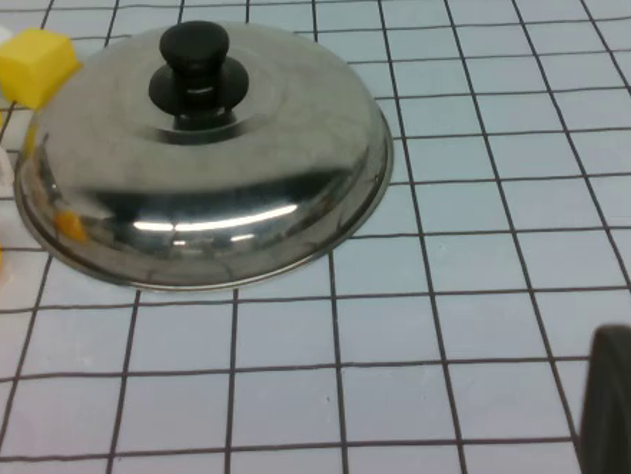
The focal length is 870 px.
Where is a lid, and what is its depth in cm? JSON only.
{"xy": [206, 165], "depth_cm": 43.5}
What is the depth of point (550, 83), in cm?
56.3
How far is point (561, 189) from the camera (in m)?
0.490
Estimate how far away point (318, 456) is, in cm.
36.8
